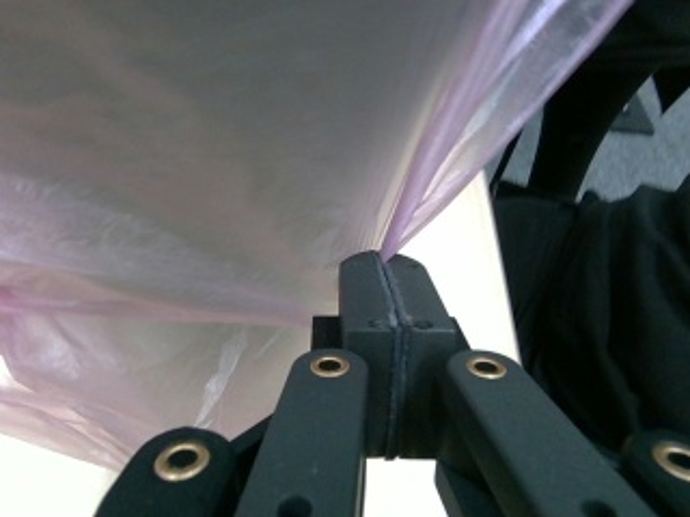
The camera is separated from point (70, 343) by 20.8 centimetres.
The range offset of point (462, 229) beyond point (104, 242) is 6.2 centimetres.
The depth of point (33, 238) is 20.7 centimetres.
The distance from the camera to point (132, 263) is 21.0 centimetres.
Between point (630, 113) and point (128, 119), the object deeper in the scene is point (630, 113).
